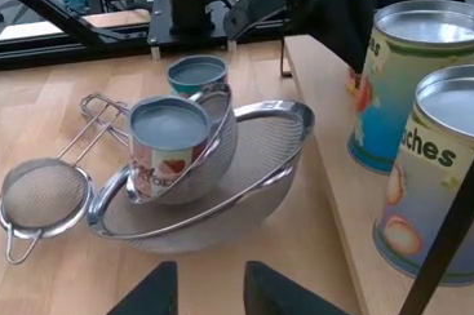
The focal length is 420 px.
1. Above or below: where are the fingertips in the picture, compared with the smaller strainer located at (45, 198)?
Below
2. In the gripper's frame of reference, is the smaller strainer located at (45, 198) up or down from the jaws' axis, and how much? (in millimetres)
Down: 54 mm
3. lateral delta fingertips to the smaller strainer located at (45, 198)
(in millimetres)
Left: 123 mm
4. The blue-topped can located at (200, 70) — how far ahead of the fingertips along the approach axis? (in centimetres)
About 35.8 cm
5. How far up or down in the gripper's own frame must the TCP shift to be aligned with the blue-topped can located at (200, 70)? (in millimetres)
Up: 43 mm
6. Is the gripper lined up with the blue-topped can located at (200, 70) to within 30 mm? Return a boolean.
False
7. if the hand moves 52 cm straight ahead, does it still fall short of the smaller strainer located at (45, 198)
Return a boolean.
False
